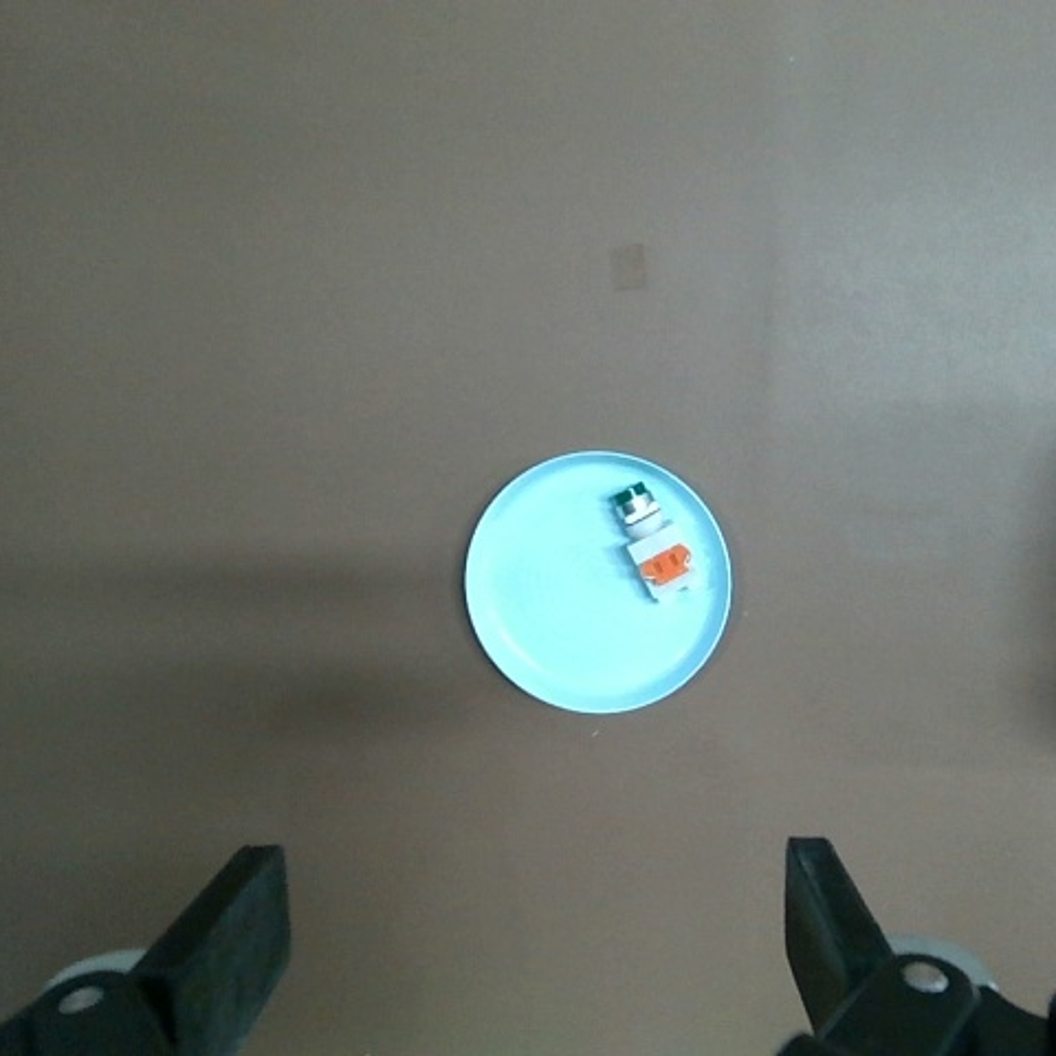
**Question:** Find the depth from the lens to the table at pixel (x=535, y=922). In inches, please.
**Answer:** 25.3

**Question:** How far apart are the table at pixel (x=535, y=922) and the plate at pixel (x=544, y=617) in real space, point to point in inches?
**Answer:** 9.4

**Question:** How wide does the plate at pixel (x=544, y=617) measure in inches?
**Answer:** 7.2

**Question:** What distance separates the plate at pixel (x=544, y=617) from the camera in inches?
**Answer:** 23.7

